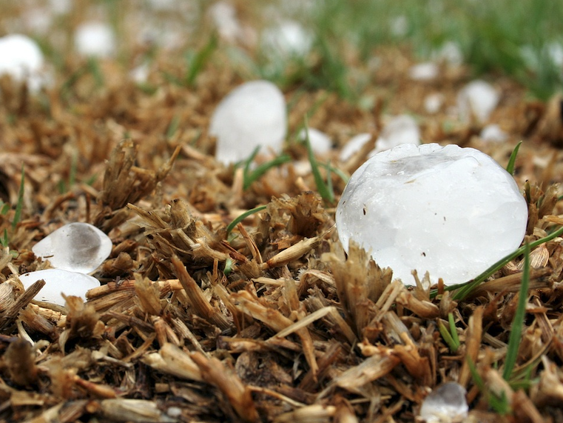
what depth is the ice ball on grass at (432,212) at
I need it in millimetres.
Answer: 196 mm.
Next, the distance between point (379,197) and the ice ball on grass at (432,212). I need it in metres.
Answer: 0.012 m.
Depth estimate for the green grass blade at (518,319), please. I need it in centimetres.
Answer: 18.3 cm.
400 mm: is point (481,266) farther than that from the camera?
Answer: No.
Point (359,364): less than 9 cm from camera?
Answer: No.
